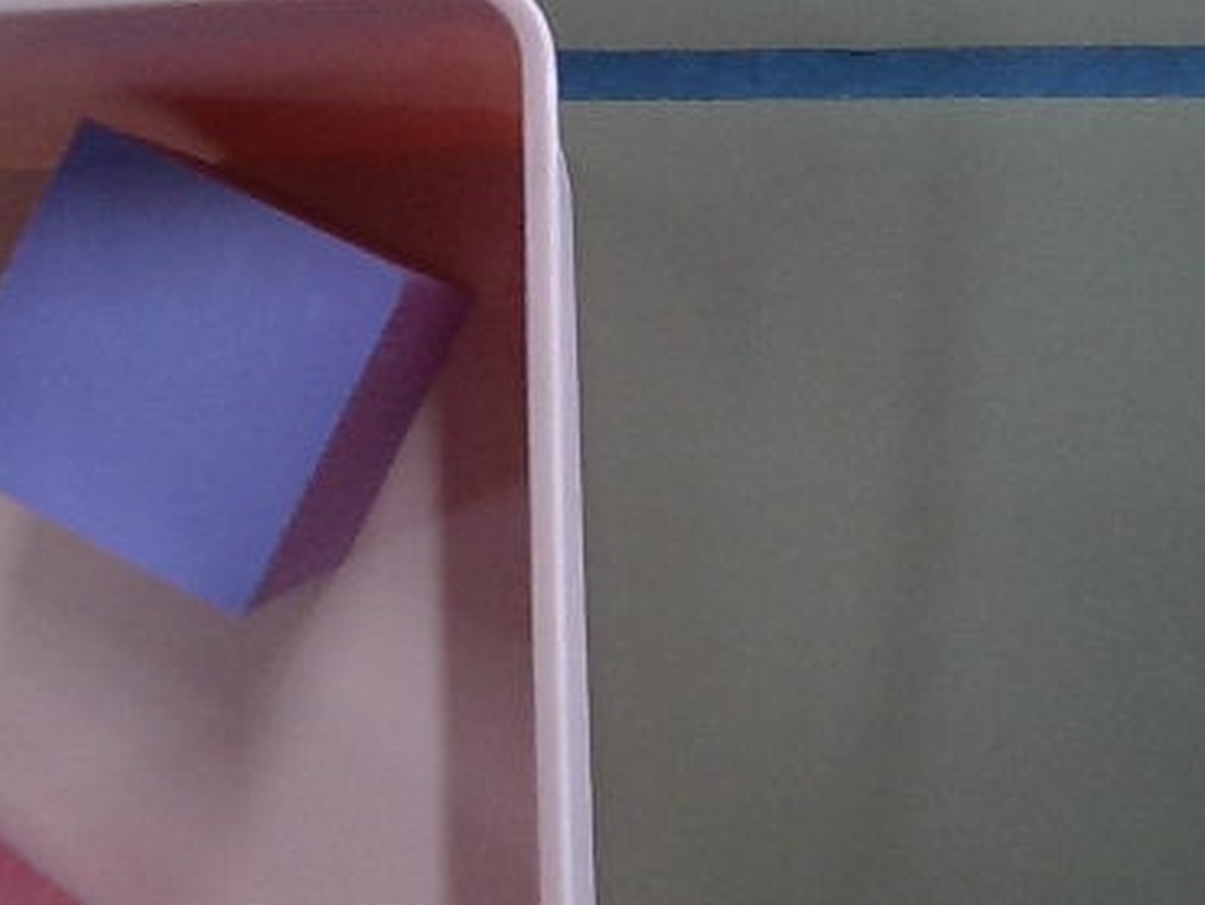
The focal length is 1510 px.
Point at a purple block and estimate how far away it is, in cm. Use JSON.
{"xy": [193, 382], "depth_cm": 24.3}
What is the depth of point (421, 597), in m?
0.298
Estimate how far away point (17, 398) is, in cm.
24.5
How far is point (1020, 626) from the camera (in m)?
0.292
